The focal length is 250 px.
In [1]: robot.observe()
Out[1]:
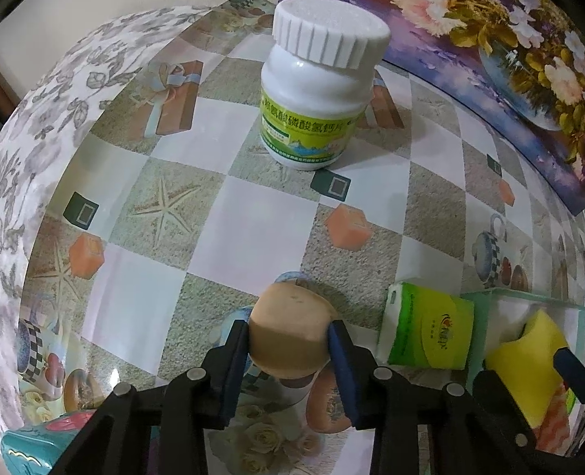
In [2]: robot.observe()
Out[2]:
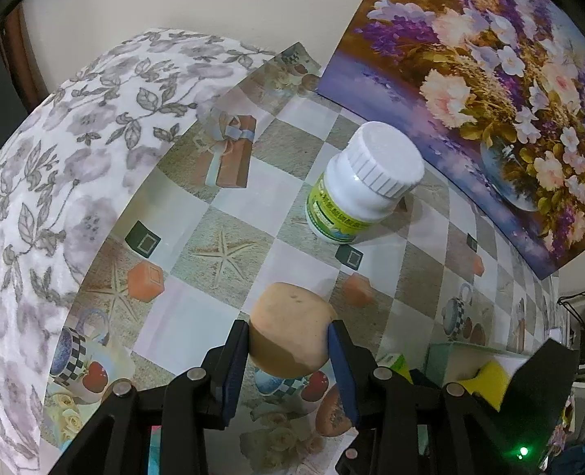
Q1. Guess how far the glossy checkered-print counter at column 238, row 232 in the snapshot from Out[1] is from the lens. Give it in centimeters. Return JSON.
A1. {"result_cm": 14.6}

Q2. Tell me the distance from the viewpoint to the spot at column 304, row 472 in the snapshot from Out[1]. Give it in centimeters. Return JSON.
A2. {"result_cm": 10.6}

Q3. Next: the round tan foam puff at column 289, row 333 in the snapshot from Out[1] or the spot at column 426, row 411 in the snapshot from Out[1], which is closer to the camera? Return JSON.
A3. {"result": "spot at column 426, row 411 in the snapshot from Out[1]"}

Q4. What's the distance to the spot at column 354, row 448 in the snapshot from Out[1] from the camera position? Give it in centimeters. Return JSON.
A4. {"result_cm": 11.5}

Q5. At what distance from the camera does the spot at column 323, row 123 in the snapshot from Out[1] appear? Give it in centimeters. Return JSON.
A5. {"result_cm": 11.3}

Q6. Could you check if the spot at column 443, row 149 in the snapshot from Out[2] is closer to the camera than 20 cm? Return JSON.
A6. {"result": false}

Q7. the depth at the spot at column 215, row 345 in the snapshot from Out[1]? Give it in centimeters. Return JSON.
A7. {"result_cm": 12.6}

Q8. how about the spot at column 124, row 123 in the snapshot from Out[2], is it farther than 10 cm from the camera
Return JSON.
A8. {"result": true}

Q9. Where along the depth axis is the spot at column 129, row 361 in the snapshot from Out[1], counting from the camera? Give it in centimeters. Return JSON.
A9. {"result_cm": 11.4}

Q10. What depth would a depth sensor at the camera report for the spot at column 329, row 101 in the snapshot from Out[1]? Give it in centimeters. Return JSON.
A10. {"result_cm": 10.0}

